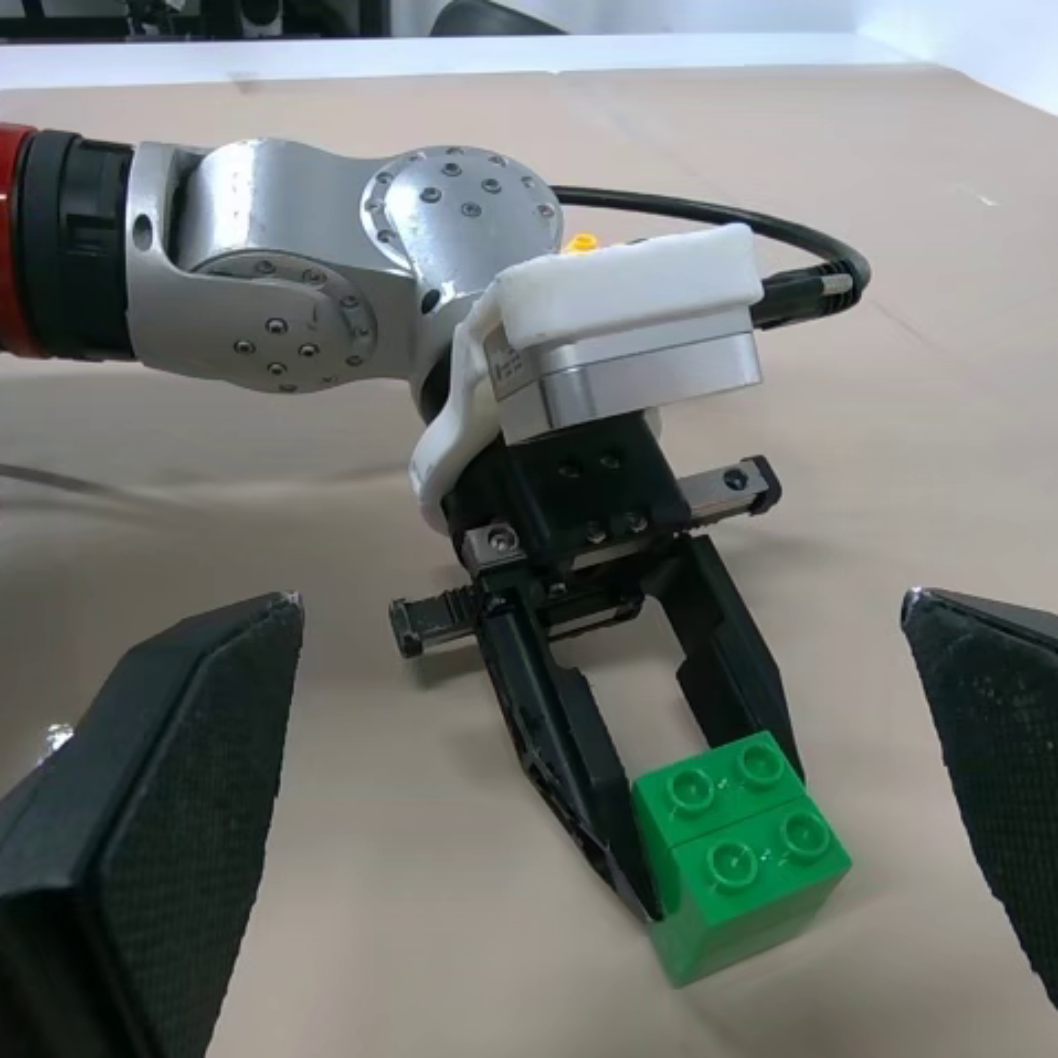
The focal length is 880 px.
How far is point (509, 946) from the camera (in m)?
0.182
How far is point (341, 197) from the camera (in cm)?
22.0
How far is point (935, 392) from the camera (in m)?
0.362
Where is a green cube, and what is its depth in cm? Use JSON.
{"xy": [745, 882], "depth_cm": 16.1}
